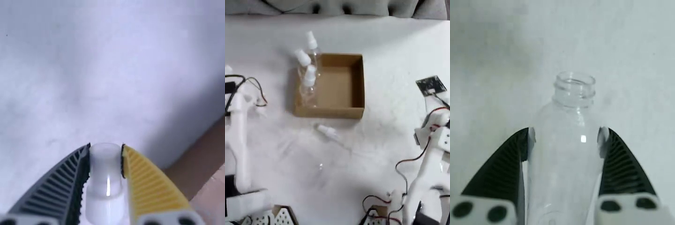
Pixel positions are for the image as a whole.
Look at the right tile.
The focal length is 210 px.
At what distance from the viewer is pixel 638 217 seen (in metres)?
0.071

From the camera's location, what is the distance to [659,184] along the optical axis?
232 millimetres

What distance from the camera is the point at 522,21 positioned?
17.7 centimetres

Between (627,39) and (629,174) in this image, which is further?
(627,39)

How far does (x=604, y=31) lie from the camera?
0.188 m

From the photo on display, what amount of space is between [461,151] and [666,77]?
20.6cm

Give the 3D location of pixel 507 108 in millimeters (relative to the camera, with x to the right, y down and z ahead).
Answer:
(-49, -4, 191)

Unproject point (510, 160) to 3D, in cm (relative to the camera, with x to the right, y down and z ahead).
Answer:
(-2.5, 2.3, 10.3)

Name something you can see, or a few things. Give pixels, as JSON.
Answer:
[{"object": "bottle", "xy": [566, 159]}]

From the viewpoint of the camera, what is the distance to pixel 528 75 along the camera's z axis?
187 mm

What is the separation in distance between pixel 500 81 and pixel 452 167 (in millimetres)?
91

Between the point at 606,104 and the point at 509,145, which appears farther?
the point at 606,104

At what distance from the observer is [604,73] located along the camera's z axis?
7.72 inches

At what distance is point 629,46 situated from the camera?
0.194 meters

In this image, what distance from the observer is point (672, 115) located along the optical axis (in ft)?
0.709

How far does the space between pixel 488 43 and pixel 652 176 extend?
0.209 m

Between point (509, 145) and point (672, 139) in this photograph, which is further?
point (672, 139)

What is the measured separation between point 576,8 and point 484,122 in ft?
0.418
